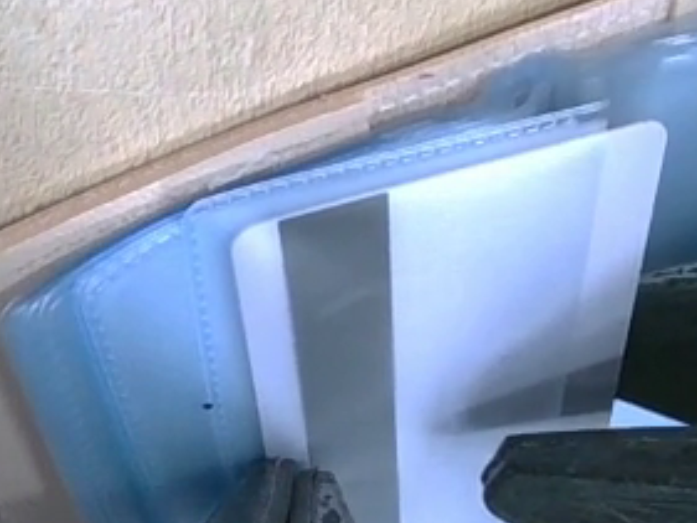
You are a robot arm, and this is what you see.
Is the spot at column 688, row 259 or the spot at column 663, row 489 the nearer one? Answer: the spot at column 663, row 489
Let me know the depth of the spot at column 608, row 13. Measure in mm. Roughly is fine. Answer: 134 mm
Please estimate how far the spot at column 663, row 489 lies from the spot at column 33, row 417. Measure in mm. Roughly is fine. Answer: 75 mm
How much distance separates the camera from the spot at column 532, row 479? Measure in mm. Roughly is fine. Answer: 138 mm
The spot at column 174, row 306: more than 200 mm from the lens or not? Answer: no
Estimate depth: the spot at column 33, row 417. Measure in mm. Roughly is fine. Answer: 121 mm
I want to know how far the spot at column 174, row 306 is from the spot at column 576, row 147. Measure in mm. Roughly is fine. Answer: 52 mm
